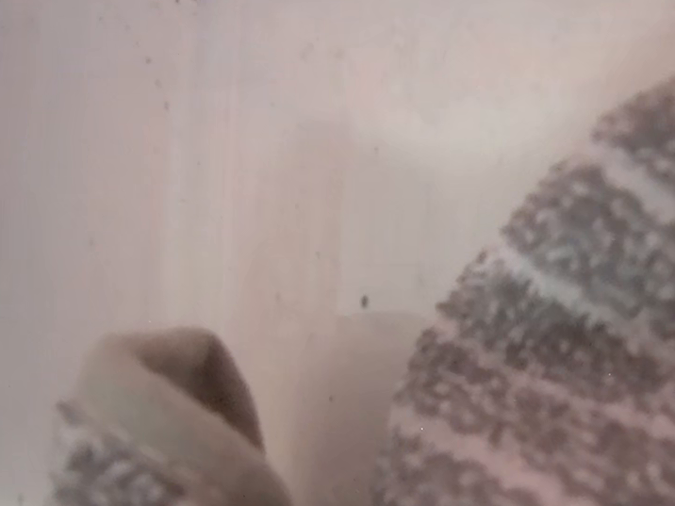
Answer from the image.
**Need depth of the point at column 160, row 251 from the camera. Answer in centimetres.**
Close to 13.6 centimetres.

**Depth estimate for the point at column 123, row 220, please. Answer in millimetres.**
Its depth is about 141 millimetres.

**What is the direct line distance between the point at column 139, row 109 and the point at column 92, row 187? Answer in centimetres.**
Looks like 1.8 centimetres.

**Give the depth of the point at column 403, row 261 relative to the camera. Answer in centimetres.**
Looks like 11.0 centimetres.

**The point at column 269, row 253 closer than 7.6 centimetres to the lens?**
nope

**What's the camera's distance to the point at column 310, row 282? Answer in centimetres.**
Estimated at 11.9 centimetres.

